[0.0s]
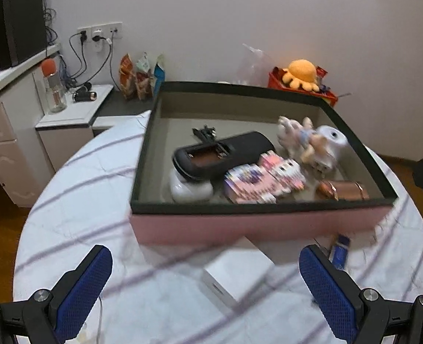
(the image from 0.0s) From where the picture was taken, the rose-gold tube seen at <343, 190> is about twenty centimetres away.
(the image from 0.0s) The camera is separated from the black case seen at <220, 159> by twenty-four centimetres.
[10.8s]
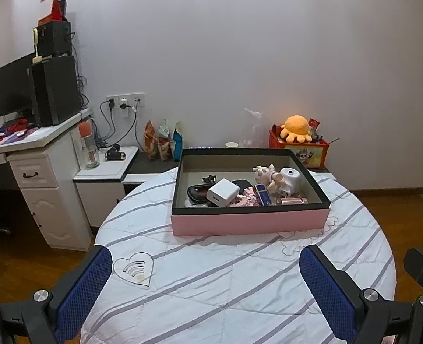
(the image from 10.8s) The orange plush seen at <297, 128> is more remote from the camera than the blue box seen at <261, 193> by seventy-eight centimetres.
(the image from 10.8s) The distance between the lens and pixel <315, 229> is thirty-nine centimetres.
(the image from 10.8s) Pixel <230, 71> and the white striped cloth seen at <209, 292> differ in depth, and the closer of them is the white striped cloth seen at <209, 292>.
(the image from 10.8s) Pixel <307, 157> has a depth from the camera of one hundred twenty-two centimetres.
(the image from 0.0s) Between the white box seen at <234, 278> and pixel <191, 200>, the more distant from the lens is pixel <191, 200>.
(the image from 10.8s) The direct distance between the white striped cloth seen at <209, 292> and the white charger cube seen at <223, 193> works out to seventeen centimetres.
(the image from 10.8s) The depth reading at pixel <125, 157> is one hundred twenty-six centimetres.
